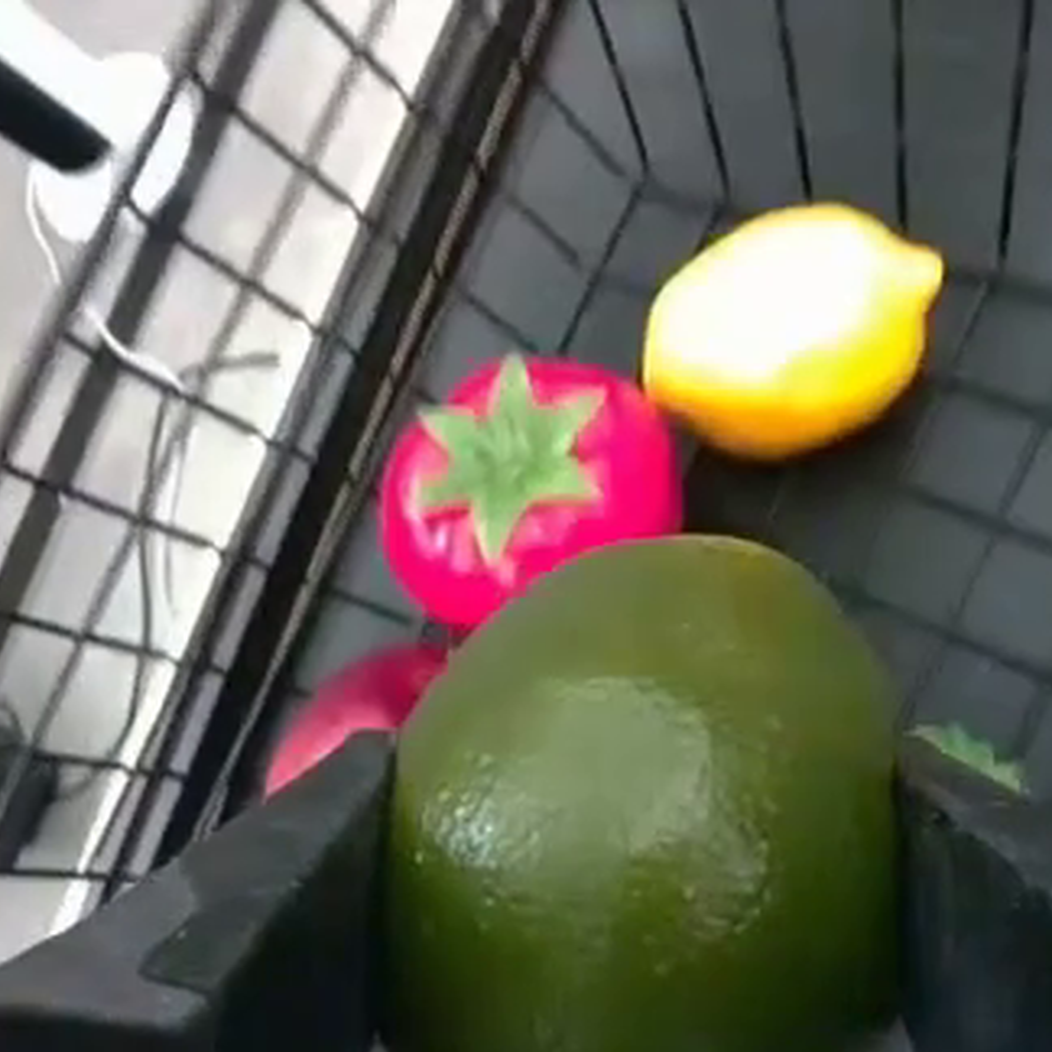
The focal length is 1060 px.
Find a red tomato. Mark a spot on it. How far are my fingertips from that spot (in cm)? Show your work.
Where the fingertips would meet: pixel (632, 778), depth ≈ 11.0 cm
Red tomato: pixel (530, 475), depth ≈ 22.5 cm
Ahead = object depth − fingertip depth = 22.5 − 11.0 = 11.5 cm
Right of the fingertips ≈ -1.1 cm
Down from the fingertips ≈ -4.4 cm
Distance = √(ahead² + right² + down²) = √(11.5² + (-1.1)² + (-4.4)²) = 12.4 cm
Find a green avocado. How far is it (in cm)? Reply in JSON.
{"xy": [644, 871], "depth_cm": 7.9}
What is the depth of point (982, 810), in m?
0.084
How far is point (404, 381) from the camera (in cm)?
31.4
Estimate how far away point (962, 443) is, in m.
0.253
